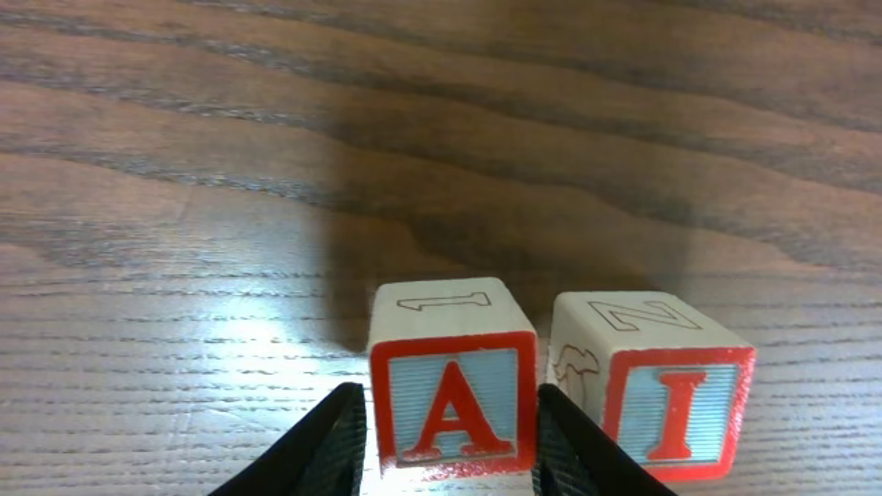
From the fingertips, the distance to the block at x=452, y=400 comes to 0.016 metres.
